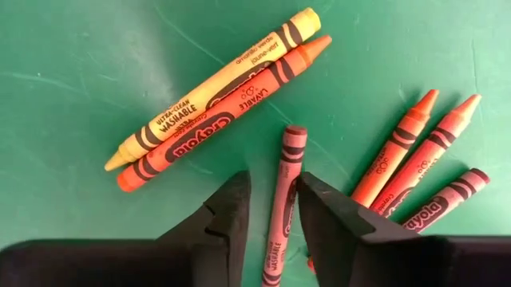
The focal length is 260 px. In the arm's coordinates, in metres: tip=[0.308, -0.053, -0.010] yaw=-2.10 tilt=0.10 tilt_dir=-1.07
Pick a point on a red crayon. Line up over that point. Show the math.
Red crayon: at (281, 202)
Spot straight below the gripper: (279, 184)
Gap right in the picture ≈ 0.000 m
Gap up in the picture ≈ -0.006 m
Picture right, in the arm's axes = (cos(yaw), sin(yaw)) = (cos(-2.10), sin(-2.10)) = (-0.505, -0.863)
Picture up, in the arm's axes = (-sin(yaw), cos(yaw)) = (0.863, -0.505)
Move = gap right · picture right + gap up · picture up = 0.000 · (-0.505, -0.863) + (-0.006) · (0.863, -0.505) = (-0.005, 0.003) m
Target = tip + move = (0.308, -0.053) + (-0.005, 0.003) = (0.303, -0.050) m
Length of the move = √((-0.005)² + 0.003²) = 0.006 m
Lined up before the move (within 0.02 m)? 0.006 < 0.02, so yes
